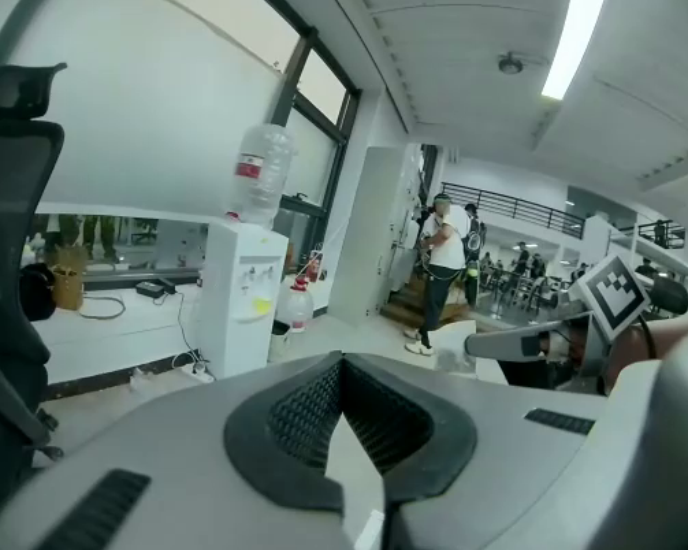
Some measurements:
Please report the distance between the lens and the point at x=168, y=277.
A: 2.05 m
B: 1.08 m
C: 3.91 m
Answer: B
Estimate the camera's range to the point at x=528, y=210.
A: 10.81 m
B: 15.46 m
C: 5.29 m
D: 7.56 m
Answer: C
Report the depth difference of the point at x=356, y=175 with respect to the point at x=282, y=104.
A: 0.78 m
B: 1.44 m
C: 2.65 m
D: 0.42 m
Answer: A
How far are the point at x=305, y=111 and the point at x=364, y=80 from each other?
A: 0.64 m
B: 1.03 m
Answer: B
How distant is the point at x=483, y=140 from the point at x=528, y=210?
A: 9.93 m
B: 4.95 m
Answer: B
